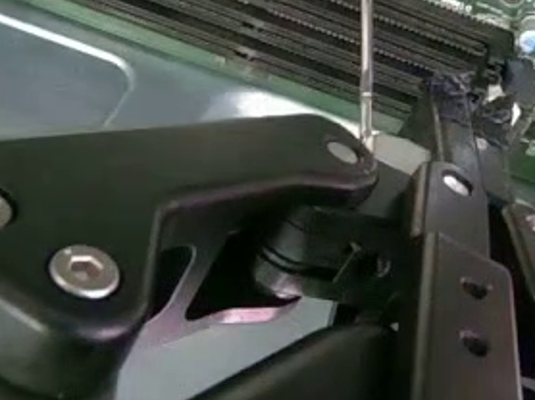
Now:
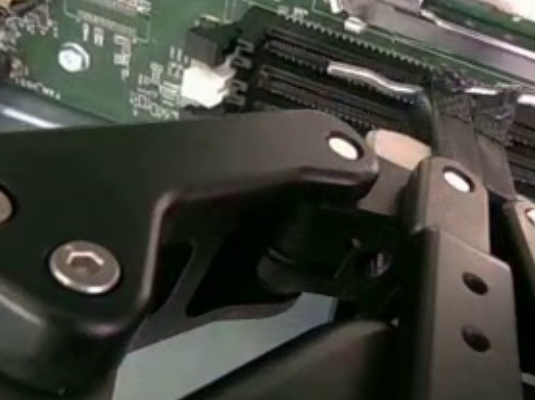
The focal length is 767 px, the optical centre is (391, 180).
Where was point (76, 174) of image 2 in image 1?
on the gripper
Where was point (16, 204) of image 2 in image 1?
on the gripper
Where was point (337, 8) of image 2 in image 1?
out of view
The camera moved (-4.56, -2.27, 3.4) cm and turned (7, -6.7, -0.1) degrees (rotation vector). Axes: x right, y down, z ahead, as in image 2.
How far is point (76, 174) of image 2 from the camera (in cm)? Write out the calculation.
Match in image 1: it moves with the camera, so can't triangulate
Depth ≈ 8.2 cm
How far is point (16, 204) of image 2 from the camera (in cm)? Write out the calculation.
Match in image 1: it moves with the camera, so can't triangulate
Depth ≈ 7.5 cm
